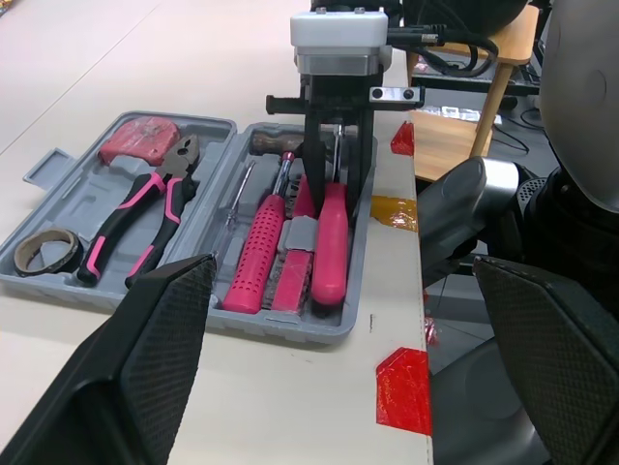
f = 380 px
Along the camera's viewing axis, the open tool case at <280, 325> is 22.9 centimeters out.
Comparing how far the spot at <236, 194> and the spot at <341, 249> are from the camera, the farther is the spot at <236, 194>.
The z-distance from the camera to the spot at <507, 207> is 40.3 centimeters.
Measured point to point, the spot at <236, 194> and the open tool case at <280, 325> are 12.3 centimeters apart.
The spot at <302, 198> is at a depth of 28.9 centimeters.
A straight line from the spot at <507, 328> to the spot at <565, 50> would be 21.6 centimeters long.
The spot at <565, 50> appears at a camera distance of 22.4 centimeters.
